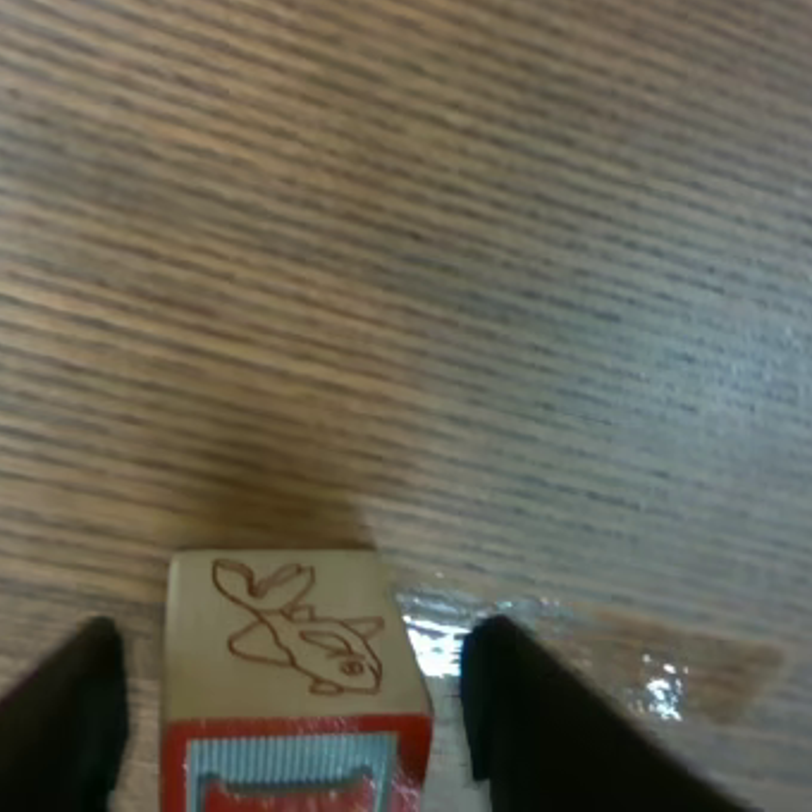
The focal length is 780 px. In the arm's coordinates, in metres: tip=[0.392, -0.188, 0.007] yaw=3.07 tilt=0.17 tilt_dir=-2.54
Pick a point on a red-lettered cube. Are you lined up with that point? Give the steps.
Red-lettered cube: pixel (285, 634)
Going straight down, the gripper lands at: (300, 658)
Offset right in the image: about -0.002 m
Offset up in the image: about 0.003 m
Image right, in the arm's axes = (cos(yaw), sin(yaw)) = (cos(3.07), sin(3.07)) = (-0.997, 0.072)
Image up, in the arm's axes = (-sin(yaw), cos(yaw)) = (-0.072, -0.997)
Move = offset right * image right + offset up * image up = -0.002 * (-0.997, 0.072) + 0.003 * (-0.072, -0.997) = (0.002, -0.003) m
Goal = tip + move = (0.392, -0.188) + (0.002, -0.003) = (0.394, -0.191) m
Length of the move = sqrt(0.002^2 + (-0.003)^2) = 0.004 m
Lined up (within 0.02 m)? 0.004 < 0.02, so yes
